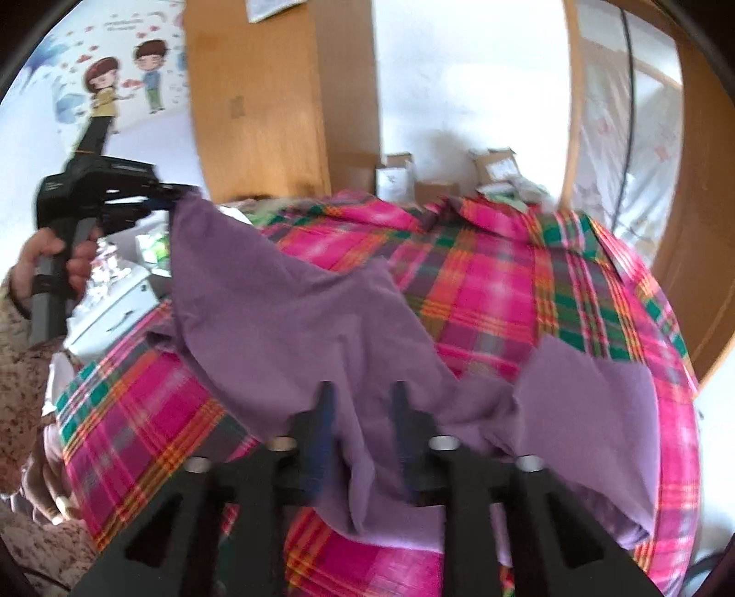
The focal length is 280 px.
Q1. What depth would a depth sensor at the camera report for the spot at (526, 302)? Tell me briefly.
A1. Approximately 310 mm.

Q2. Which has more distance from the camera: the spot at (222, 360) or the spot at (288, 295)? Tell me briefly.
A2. Farther: the spot at (288, 295)

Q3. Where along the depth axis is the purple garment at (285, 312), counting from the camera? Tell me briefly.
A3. About 279 mm from the camera.

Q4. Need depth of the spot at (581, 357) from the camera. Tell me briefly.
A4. Roughly 181 mm.

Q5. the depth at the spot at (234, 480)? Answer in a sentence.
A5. It's roughly 65 mm from the lens.

